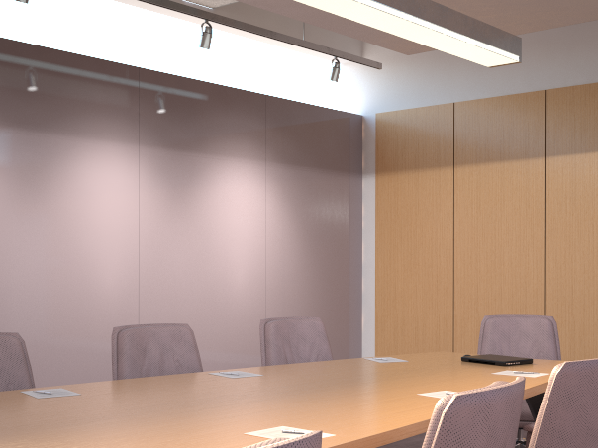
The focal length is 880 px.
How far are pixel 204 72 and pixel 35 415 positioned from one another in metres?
6.35

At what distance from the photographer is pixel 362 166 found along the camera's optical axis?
10248 millimetres

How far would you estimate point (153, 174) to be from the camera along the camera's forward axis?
26.6 ft

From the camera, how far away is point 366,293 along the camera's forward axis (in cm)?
1013

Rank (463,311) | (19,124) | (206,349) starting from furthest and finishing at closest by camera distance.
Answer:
(463,311) > (206,349) > (19,124)

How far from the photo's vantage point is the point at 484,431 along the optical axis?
2.15m

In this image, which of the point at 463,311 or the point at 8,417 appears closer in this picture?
the point at 8,417

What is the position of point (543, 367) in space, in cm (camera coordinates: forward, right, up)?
(437, 124, -73)

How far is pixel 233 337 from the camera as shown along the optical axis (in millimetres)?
8716

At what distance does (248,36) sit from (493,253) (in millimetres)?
3424

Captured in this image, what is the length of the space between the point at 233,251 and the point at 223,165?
2.78 feet

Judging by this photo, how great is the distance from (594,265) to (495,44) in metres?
4.19

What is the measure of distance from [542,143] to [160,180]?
12.2 ft

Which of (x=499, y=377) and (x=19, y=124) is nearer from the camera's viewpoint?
(x=499, y=377)

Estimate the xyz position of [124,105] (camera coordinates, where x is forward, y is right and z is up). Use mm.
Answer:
(7907, -1515, 1031)

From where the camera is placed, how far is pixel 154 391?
363cm

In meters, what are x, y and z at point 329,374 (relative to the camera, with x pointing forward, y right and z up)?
(4.15, 0.14, -0.72)

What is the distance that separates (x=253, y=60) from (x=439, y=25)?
5436 mm

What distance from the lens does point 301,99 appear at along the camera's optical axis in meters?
10.0

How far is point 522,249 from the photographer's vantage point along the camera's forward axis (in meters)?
8.73

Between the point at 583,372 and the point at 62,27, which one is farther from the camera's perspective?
the point at 62,27

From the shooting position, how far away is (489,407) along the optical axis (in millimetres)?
2144

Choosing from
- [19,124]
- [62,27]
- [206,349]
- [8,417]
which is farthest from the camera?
[206,349]
